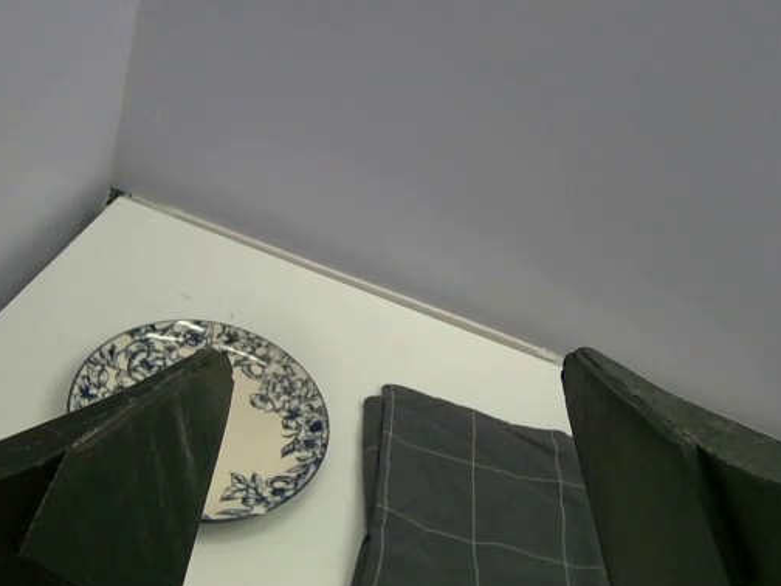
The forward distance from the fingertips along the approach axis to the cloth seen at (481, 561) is 0.069 metres.
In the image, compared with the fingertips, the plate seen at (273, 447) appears lower.
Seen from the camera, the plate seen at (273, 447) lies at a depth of 0.535 metres.
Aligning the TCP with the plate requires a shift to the left.
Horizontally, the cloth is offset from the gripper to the right.
